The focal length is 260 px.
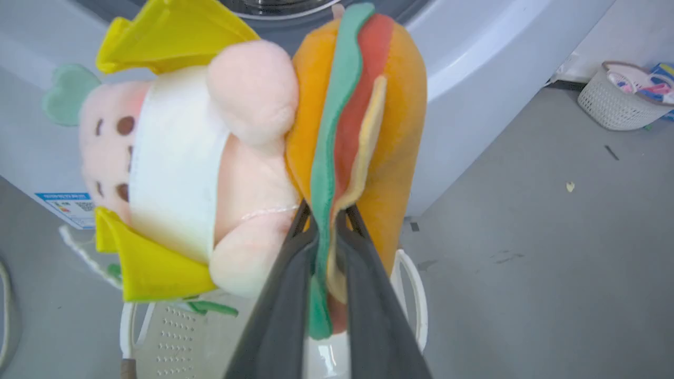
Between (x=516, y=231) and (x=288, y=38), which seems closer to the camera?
(x=288, y=38)

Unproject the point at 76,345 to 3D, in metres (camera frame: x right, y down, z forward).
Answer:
(-0.370, 0.235, 0.351)

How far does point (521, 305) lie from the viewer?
1.573ft

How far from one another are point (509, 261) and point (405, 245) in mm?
231

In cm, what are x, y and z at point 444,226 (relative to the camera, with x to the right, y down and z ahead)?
(24.4, 9.4, 55.8)

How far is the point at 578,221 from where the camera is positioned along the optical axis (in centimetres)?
62.2

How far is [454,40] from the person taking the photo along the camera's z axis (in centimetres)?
23.7

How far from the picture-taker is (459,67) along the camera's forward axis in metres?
0.250

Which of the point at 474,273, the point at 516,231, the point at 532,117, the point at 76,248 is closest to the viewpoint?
the point at 76,248

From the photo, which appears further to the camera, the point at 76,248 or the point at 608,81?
the point at 608,81

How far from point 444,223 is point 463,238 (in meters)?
0.049

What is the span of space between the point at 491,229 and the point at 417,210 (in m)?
0.212

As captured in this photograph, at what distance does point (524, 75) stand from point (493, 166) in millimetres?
496

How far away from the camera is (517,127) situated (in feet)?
2.609

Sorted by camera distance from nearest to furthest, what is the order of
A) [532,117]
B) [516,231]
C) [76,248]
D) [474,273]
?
[76,248]
[474,273]
[516,231]
[532,117]

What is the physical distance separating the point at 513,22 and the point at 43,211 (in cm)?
74.1

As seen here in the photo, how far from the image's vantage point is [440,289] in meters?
0.478

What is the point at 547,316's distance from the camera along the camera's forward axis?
473mm

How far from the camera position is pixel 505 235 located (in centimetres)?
56.8

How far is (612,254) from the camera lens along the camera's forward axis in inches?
22.73

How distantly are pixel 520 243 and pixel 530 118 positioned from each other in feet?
1.647

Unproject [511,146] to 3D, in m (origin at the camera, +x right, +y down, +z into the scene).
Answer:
(0.525, -0.109, 0.740)

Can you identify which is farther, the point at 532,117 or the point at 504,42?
the point at 532,117
